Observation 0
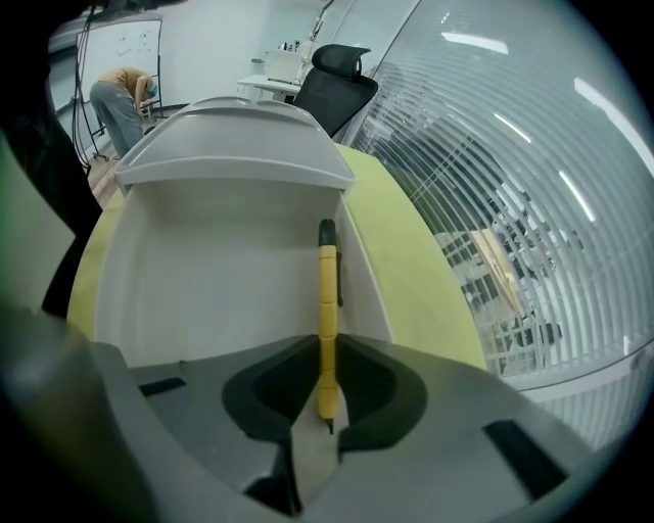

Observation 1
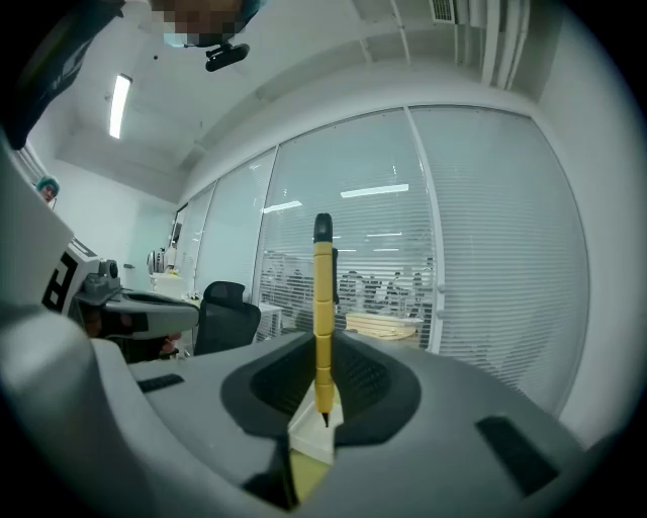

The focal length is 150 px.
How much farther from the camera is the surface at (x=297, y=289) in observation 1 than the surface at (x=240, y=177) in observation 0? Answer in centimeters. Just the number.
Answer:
77.6
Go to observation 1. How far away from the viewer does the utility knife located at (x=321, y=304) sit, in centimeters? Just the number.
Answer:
10.7
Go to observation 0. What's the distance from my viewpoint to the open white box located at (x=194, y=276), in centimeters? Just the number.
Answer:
11.4
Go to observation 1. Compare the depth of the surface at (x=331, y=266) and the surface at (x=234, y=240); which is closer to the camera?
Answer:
surface at (x=331, y=266)
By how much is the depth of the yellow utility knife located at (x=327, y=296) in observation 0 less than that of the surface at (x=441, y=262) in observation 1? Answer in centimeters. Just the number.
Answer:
44.5
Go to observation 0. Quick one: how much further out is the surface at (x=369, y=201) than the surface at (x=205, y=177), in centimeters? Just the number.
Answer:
21.1
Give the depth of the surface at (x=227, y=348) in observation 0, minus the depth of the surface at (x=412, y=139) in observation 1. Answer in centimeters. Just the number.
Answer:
-58.6
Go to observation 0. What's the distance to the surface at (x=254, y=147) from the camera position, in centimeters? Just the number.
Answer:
11.4
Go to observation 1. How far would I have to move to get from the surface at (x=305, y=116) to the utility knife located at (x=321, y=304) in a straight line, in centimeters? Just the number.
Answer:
174.1
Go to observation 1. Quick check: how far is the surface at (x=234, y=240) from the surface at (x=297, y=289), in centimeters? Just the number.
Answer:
79.4
